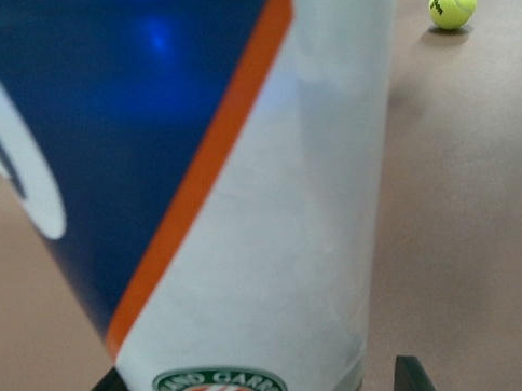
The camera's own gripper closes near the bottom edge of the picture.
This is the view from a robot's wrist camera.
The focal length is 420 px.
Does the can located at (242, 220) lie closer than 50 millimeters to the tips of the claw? no
